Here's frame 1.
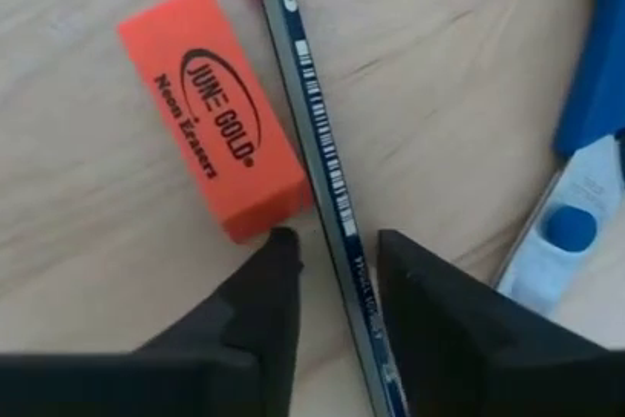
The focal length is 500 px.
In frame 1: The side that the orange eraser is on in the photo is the left.
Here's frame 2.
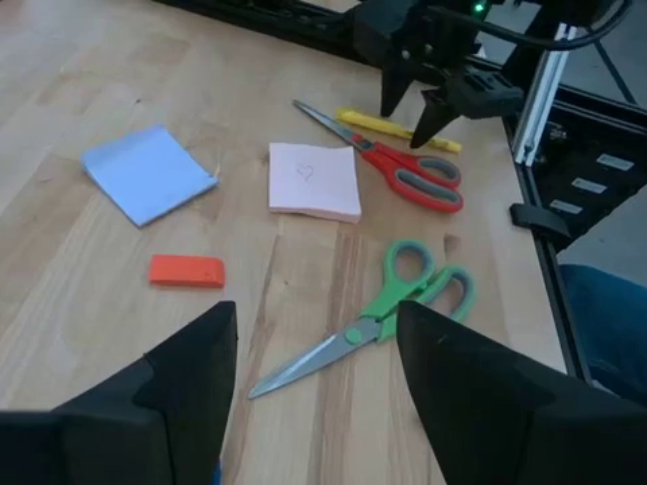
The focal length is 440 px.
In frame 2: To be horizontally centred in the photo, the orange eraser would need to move right.
